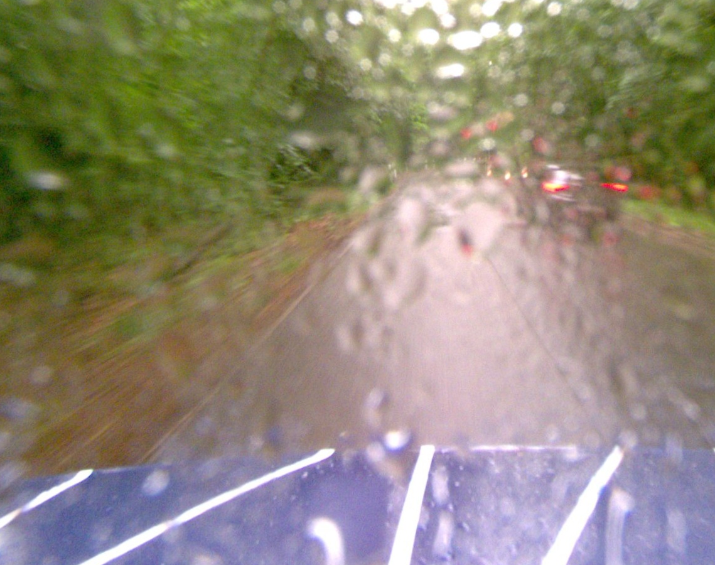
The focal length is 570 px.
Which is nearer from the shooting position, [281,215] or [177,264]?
[177,264]

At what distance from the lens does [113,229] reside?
384 inches

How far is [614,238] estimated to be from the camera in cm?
1124

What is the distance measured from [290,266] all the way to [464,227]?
5.91 meters

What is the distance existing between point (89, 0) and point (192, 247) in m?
8.03

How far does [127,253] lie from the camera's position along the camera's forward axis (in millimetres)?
9036

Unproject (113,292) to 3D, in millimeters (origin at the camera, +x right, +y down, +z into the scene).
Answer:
(-3016, 55, 7902)

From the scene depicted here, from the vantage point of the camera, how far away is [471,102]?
4070 centimetres

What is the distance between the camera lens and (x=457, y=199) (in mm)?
21723

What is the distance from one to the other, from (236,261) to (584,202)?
6602 millimetres

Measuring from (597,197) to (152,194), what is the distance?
834 cm

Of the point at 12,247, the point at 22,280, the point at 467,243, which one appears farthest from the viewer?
the point at 467,243

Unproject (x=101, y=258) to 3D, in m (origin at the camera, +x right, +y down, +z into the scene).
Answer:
(-3.45, -0.40, 8.51)

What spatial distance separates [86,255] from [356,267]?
12.3 ft

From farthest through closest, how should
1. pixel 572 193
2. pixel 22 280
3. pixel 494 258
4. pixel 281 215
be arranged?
pixel 281 215 → pixel 572 193 → pixel 494 258 → pixel 22 280

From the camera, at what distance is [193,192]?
13.4 metres

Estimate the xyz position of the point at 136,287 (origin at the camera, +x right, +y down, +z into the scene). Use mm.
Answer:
(-2850, -2, 8197)

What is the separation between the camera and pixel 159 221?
11.4 metres

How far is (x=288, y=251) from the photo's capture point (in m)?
10.9

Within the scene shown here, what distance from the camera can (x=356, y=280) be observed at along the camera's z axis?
27.1 feet

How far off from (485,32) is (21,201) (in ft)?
122

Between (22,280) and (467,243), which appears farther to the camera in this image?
(467,243)

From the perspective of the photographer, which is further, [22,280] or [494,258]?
[494,258]
